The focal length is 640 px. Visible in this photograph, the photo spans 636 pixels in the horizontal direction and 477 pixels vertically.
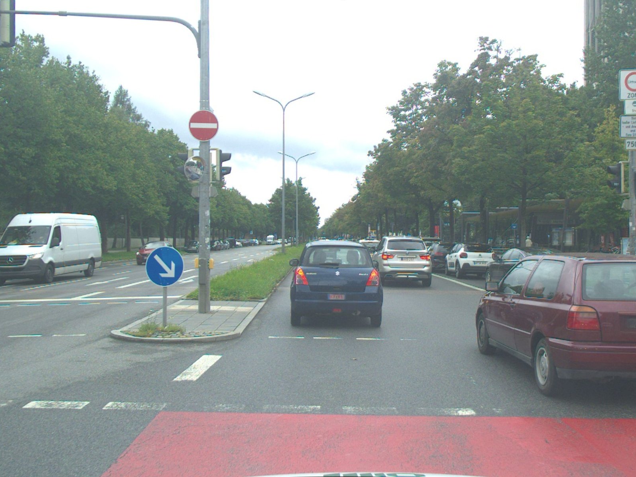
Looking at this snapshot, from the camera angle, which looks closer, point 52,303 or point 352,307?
point 352,307

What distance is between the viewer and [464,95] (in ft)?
107

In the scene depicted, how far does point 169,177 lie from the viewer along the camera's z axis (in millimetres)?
76289

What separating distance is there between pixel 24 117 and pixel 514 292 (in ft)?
98.3

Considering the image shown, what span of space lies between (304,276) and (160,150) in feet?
189

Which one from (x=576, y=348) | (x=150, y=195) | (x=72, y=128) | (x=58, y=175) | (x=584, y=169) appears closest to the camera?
(x=576, y=348)

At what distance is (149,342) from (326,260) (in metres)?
3.31

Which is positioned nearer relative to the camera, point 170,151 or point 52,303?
point 52,303

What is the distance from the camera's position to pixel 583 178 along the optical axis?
25382 millimetres

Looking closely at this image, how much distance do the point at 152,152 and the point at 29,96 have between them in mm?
34236

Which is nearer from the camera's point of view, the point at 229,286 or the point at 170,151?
the point at 229,286

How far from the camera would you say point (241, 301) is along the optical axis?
1517 centimetres

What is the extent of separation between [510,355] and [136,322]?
667 cm

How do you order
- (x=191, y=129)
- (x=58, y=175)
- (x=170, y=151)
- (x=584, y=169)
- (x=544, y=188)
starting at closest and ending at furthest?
1. (x=191, y=129)
2. (x=584, y=169)
3. (x=544, y=188)
4. (x=58, y=175)
5. (x=170, y=151)

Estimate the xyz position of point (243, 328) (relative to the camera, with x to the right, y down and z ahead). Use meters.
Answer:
(-1.25, 1.45, 10.85)

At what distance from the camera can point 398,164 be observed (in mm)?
49174

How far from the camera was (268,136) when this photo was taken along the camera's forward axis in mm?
12796

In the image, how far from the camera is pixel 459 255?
26.8 metres

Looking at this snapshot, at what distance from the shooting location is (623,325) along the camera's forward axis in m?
5.45

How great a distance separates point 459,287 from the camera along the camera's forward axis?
21727 millimetres

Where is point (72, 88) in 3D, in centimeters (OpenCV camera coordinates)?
(-1825, -1066, 4844)

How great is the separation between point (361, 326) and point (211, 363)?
3854 millimetres

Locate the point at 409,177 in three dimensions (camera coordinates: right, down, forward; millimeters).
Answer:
(6522, -4135, 45582)
